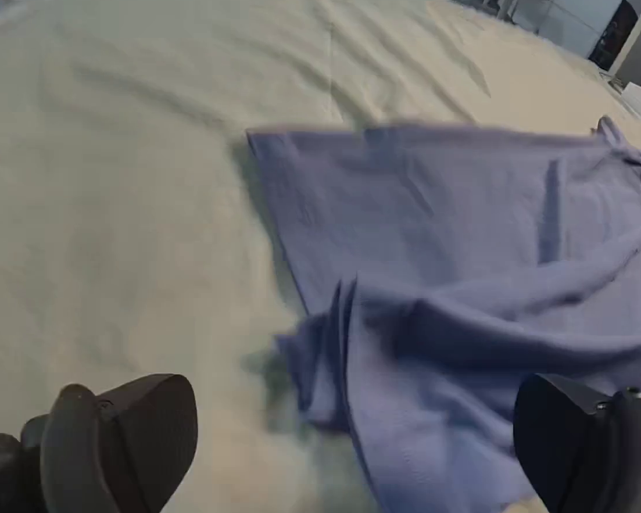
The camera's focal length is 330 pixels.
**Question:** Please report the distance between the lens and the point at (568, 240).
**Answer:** 0.239 m.

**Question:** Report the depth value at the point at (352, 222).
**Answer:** 0.226 m.

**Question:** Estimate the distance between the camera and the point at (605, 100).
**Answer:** 0.553 m.

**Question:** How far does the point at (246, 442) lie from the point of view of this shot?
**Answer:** 0.146 m.

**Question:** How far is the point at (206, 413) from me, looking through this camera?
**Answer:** 0.151 m.

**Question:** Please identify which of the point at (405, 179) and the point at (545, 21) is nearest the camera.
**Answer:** The point at (405, 179).

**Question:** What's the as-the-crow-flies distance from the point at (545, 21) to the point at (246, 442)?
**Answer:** 4.059 m.

